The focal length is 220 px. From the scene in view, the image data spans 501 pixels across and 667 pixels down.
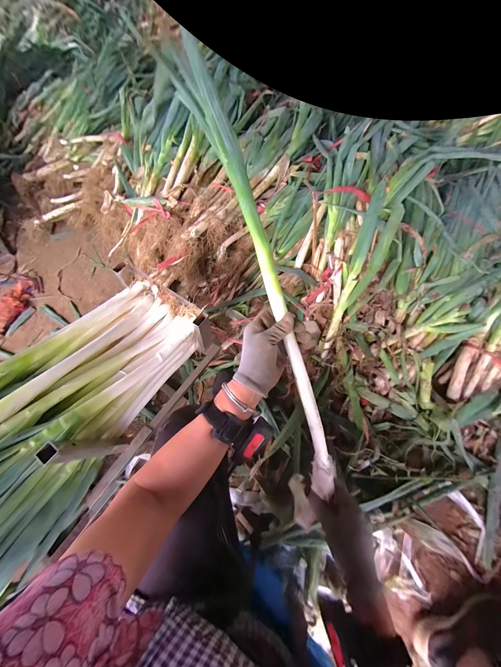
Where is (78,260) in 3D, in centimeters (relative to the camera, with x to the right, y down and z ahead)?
(-76.5, -32.3, 99.6)

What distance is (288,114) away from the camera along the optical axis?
34.59 inches

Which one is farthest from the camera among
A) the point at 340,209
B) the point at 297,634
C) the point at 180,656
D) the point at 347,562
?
the point at 340,209

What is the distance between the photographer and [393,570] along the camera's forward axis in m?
0.563

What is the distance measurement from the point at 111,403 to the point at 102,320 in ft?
0.681

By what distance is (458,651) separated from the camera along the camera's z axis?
458mm

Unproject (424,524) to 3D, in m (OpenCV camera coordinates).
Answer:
(0.466, 0.514, 0.602)

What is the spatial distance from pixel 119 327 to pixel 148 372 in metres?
0.142

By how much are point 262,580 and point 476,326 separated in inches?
33.17

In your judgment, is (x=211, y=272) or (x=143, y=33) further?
(x=143, y=33)

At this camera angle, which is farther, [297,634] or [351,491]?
[351,491]

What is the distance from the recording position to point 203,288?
932mm

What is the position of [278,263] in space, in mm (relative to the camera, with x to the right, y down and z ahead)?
(99, -245, 782)

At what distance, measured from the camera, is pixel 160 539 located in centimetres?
24.7

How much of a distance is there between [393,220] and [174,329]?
27.65 inches

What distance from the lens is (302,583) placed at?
530 millimetres

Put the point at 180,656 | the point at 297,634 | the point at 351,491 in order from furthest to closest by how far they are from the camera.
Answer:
the point at 351,491
the point at 297,634
the point at 180,656

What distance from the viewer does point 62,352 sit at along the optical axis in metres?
0.490

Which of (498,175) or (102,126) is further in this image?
(102,126)

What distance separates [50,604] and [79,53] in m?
2.860

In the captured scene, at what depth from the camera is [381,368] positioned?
68.8 cm

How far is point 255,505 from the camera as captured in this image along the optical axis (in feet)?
2.124

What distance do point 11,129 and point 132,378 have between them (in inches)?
79.59
